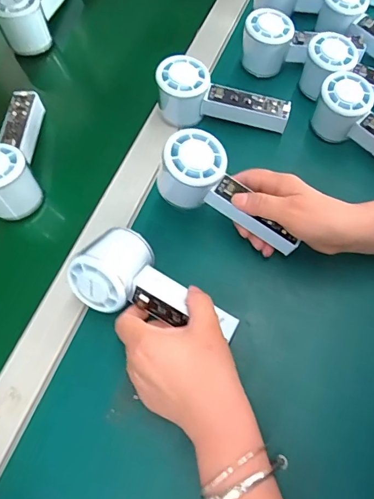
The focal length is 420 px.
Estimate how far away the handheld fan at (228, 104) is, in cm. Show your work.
Edge pixels: (158, 96), (291, 103)
Real size: about 15.6 cm
Size in pixels = sqrt((291 - 158)^2 + (103 - 96)^2) = 133 px
Distance from the camera = focal length * real size / size in pixels = 420 * 15.6 / 133 = 49.3 cm
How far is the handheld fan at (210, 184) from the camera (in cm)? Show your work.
Edge pixels: (156, 178), (299, 242)
Real size: about 15.3 cm
Size in pixels = sqrt((299 - 156)^2 + (242 - 178)^2) = 157 px
Distance from the camera = focal length * real size / size in pixels = 420 * 15.3 / 157 = 40.9 cm
